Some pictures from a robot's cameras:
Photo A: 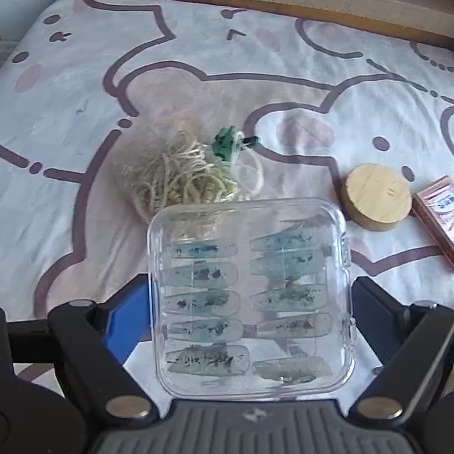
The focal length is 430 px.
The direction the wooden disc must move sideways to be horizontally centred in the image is left.
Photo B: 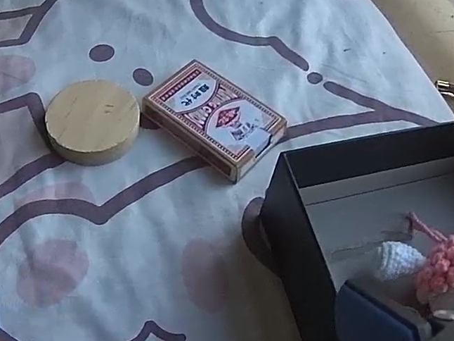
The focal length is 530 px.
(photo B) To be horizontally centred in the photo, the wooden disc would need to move right.
